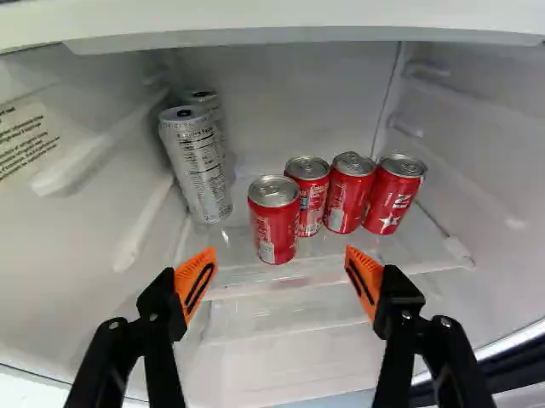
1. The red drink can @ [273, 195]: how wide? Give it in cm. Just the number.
5
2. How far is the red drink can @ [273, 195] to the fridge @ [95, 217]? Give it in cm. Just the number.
15
